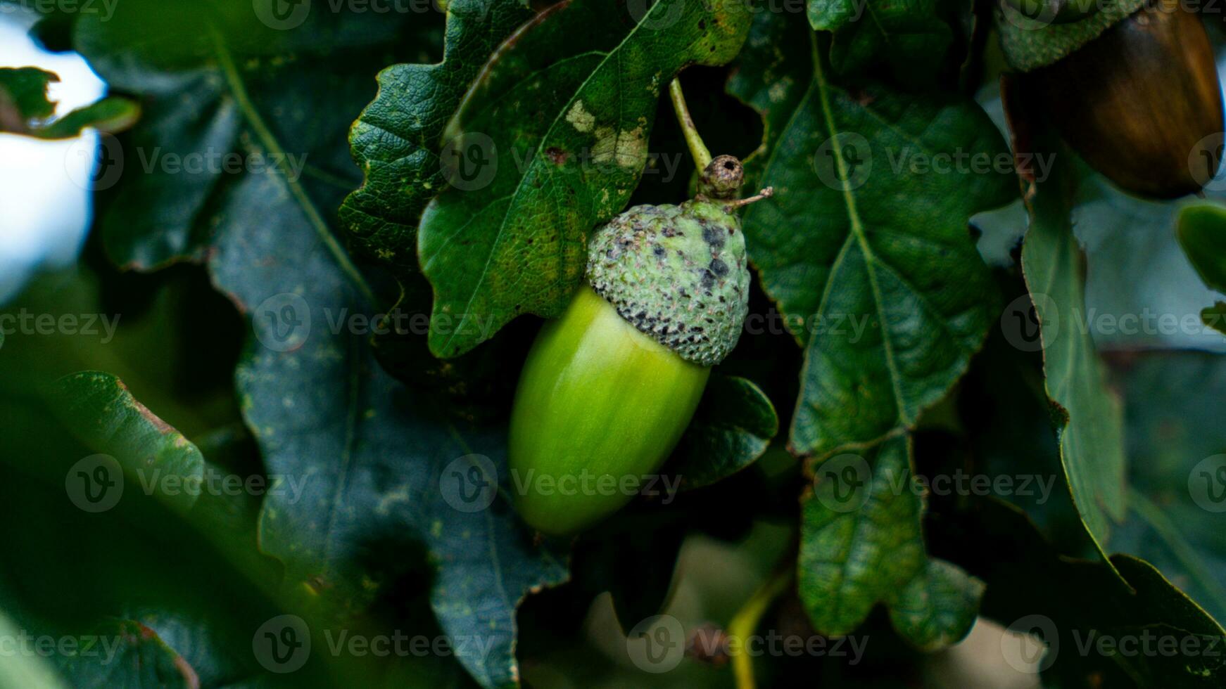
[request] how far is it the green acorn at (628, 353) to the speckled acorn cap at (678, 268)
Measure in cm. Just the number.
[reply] 0.8
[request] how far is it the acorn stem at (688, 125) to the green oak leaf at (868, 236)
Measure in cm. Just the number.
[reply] 2.1
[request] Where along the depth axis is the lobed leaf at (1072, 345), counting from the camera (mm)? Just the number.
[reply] 102
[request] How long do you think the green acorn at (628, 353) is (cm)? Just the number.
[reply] 3.2
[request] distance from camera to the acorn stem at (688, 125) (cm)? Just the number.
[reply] 8.8
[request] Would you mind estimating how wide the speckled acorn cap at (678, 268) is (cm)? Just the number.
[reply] 1.5
